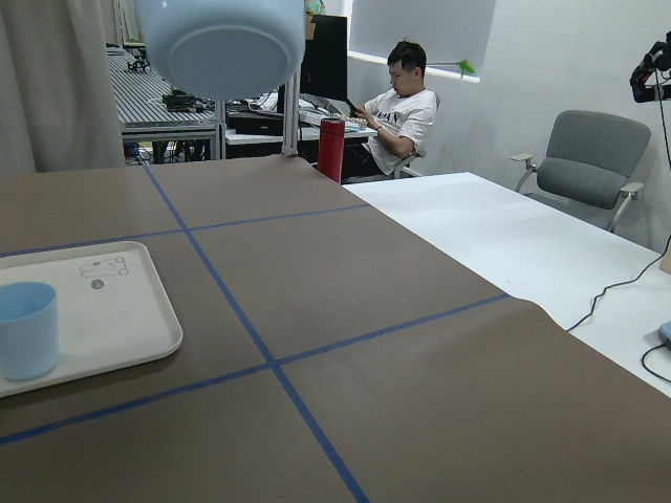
Depth-wise, of the spot at (531, 354) and the spot at (593, 233), the nearer is the spot at (531, 354).
The distance from the camera to the spot at (394, 199) is 1.41 metres.
Looking through the camera, the spot at (64, 199) is about 0.95 metres away.
From the viewpoint of this photo, the spot at (603, 158) is 2.35 metres away.
Comparing how far the spot at (331, 293) and the spot at (590, 83) are from the camera, the nearer is the spot at (331, 293).
The actual distance between the spot at (603, 158) and the spot at (593, 233) is close to 1.28 metres.
The straight-line distance between the spot at (64, 199) and the spot at (331, 293) is 0.60 metres.
